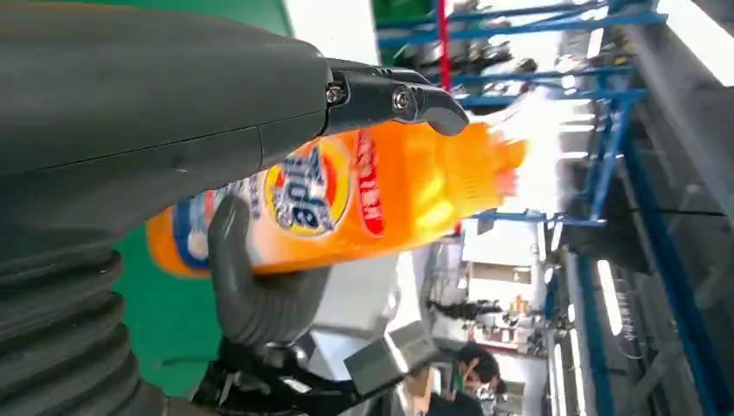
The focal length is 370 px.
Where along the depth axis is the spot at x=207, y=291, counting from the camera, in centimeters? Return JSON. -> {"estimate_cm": 56}
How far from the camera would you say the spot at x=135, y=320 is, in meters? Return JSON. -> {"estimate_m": 0.45}
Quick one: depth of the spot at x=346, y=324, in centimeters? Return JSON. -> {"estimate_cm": 147}
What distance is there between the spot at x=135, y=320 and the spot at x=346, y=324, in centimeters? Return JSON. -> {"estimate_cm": 109}
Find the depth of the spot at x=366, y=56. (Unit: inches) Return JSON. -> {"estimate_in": 47}
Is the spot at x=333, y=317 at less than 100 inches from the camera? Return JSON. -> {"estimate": true}
